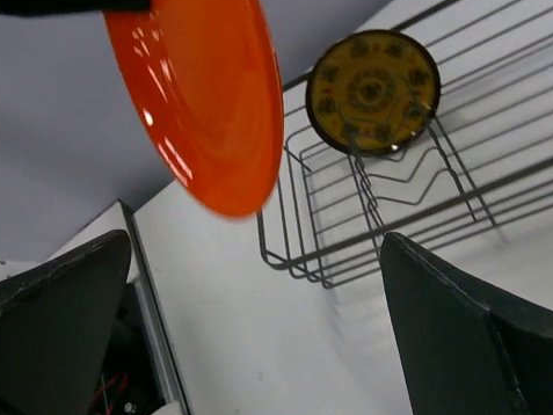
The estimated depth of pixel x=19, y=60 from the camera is 24.0in.
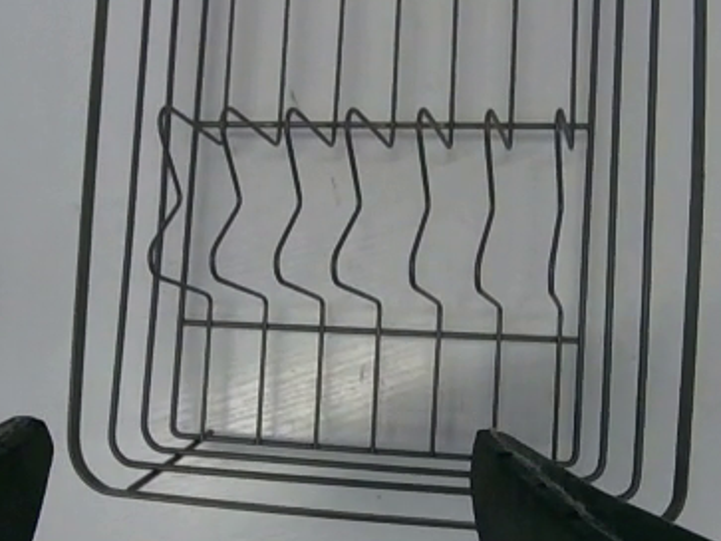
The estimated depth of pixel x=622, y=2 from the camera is 17.6in.
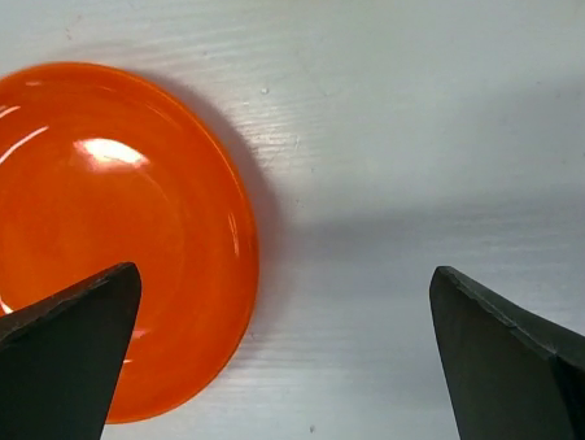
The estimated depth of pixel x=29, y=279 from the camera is 9.0in.
